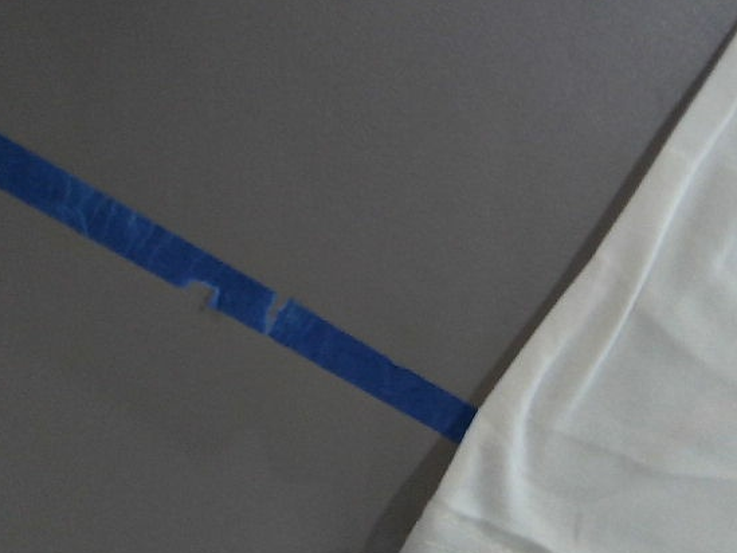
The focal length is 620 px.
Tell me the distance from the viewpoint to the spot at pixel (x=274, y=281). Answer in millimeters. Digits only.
144
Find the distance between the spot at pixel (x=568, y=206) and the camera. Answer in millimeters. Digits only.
152
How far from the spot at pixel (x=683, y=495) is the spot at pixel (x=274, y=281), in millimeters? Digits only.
126
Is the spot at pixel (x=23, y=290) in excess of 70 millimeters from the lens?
Yes.
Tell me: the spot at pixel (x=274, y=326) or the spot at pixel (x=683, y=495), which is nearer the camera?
spot at pixel (x=274, y=326)
